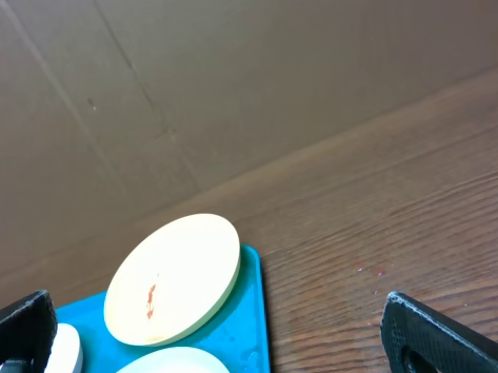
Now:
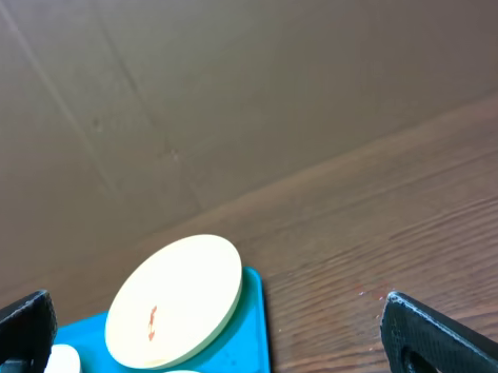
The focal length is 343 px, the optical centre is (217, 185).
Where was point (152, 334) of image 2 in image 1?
[150, 312]
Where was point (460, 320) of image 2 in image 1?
[459, 294]
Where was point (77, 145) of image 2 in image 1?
[72, 126]
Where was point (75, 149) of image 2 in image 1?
[70, 129]
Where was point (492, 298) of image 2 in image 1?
[492, 272]
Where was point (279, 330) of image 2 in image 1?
[277, 306]
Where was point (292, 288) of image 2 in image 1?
[290, 265]
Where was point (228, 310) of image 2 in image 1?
[227, 287]
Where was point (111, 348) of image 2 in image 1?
[110, 326]
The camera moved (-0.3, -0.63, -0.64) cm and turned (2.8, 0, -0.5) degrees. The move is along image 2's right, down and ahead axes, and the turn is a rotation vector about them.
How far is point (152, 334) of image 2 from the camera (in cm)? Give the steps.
In image 1: (150, 312)
Lens distortion: small
Corrected for the turn = (150, 312) rotated by (-2.8, 0, 0.5) degrees = (147, 331)
Disparity in x = 147 - 152 = -5 px, too small to triangulate
Depth by eye ~ 39.9 cm
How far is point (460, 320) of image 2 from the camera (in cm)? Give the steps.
In image 1: (459, 294)
Lens distortion: small
Corrected for the turn = (459, 294) rotated by (-2.8, 0, 0.5) degrees = (462, 315)
Disparity in y = 315 - 320 = -5 px, too small to triangulate
Depth by eye ~ 25.8 cm
